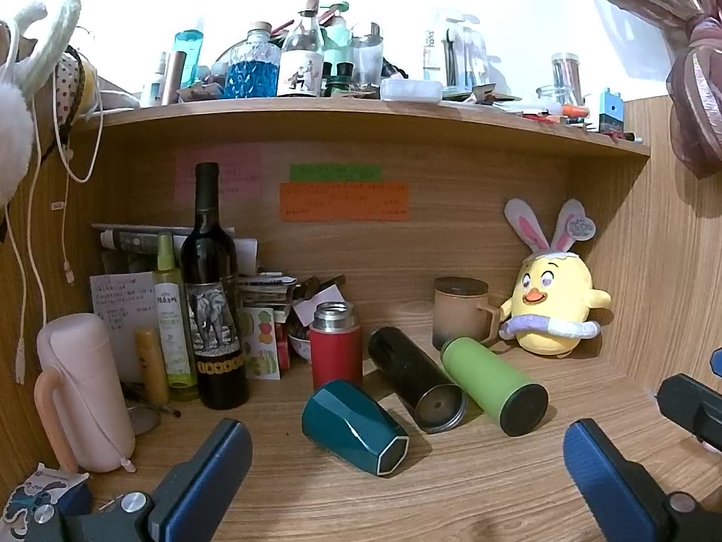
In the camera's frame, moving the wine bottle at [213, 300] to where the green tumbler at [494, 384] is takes 31 centimetres to the right, 9 centimetres down and 3 centimetres forward.
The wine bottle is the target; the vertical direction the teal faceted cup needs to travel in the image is up.
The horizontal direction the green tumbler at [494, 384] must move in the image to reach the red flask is left.
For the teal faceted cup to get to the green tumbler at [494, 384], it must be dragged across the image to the right.
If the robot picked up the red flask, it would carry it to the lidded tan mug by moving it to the right in the frame.
